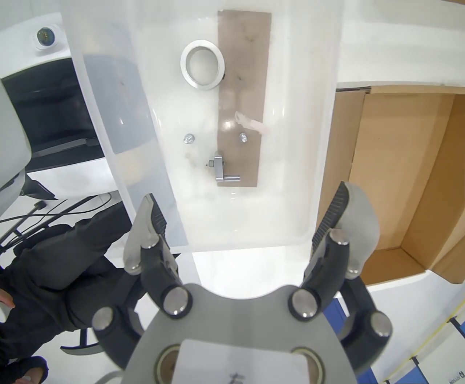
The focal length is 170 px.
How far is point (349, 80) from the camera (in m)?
0.21
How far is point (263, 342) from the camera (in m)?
0.05
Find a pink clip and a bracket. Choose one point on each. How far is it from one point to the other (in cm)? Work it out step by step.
Pink clip: at (252, 123), depth ~ 23.2 cm
Bracket: at (221, 171), depth ~ 25.2 cm
Gap in the image plane ~ 7.5 cm
Depth gap = 25.2 - 23.2 = 2.0 cm
Straight-line distance = sqrt(gap in the image plane**2 + depth gap**2) = sqrt(7.5**2 + 2.0**2) = 7.8 cm
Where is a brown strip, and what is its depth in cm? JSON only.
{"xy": [241, 98], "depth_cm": 21.6}
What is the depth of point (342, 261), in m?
0.07
